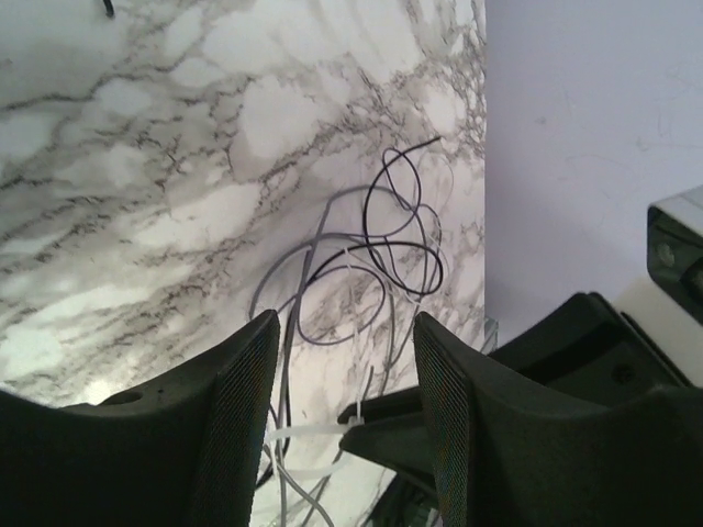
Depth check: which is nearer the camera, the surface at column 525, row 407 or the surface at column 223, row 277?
surface at column 525, row 407
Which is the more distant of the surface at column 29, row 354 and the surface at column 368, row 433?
surface at column 368, row 433
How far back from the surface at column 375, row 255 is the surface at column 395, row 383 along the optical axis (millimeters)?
59
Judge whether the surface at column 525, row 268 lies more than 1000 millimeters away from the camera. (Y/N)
N
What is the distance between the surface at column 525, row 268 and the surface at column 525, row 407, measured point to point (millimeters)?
658
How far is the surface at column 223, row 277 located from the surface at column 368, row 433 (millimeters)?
106
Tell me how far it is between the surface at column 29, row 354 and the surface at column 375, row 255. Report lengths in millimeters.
243
